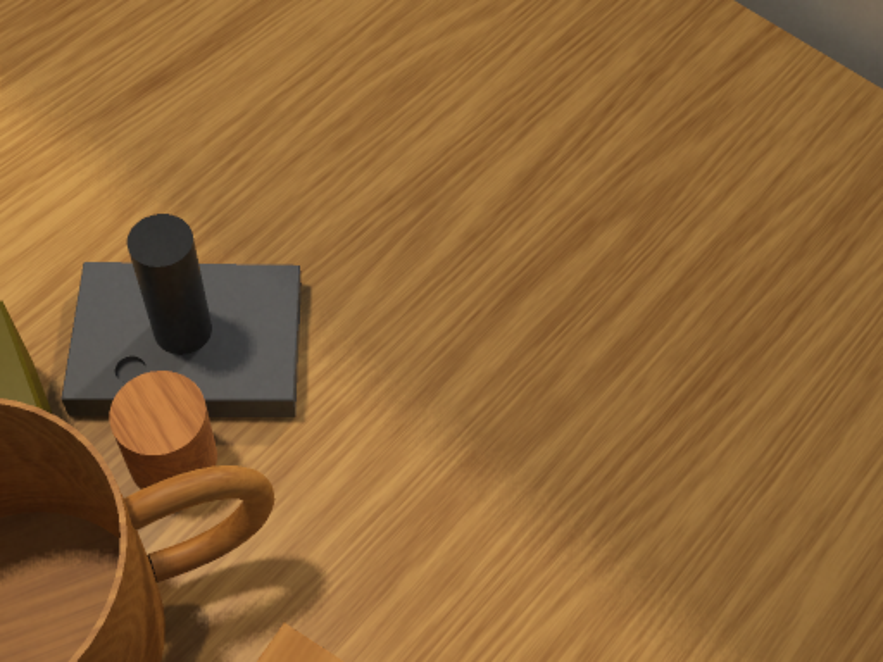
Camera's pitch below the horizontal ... 59 deg
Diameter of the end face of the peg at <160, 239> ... 2.1 centimeters
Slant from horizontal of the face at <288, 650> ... 0 deg
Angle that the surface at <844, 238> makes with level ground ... 0 deg
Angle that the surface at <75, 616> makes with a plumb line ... 90 deg
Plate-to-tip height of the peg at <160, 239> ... 5.7 centimeters
